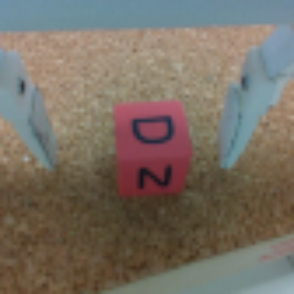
The estimated width of the pink cube is 3.3cm.
The distance between the lens and the pink cube is 16.7cm.
